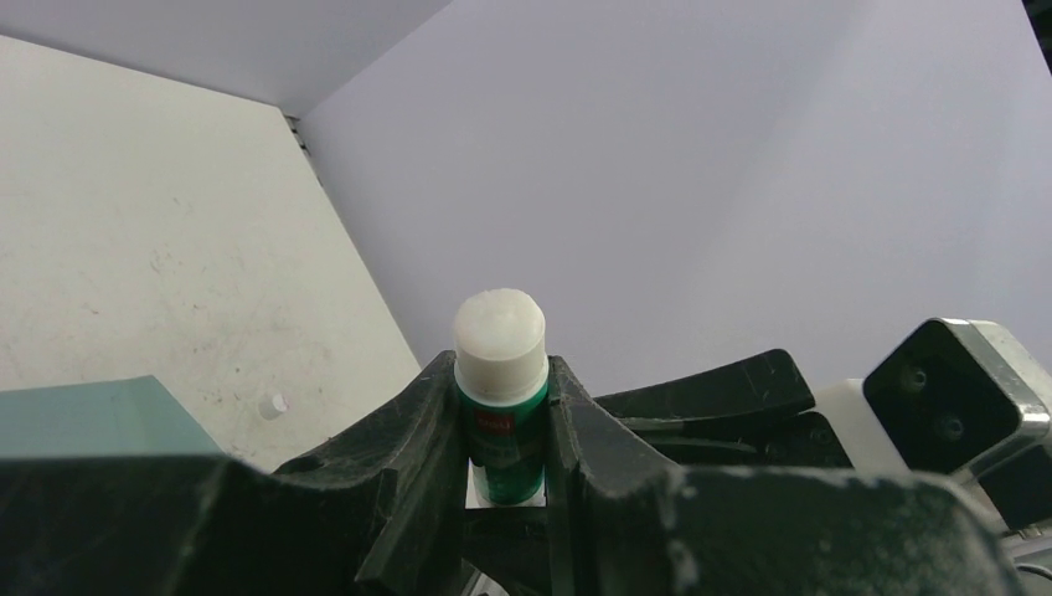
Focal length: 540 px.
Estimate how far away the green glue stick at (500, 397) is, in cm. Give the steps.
Real size ≈ 1.8 cm
Endpoints: (459, 397), (545, 397)
Size in pixels = 545 - 459 = 86 px
Depth = focal length * real size / size in pixels = 540 * 1.8 / 86 = 11.3 cm
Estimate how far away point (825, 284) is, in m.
0.753
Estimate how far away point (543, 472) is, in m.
0.133
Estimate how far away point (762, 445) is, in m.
0.186
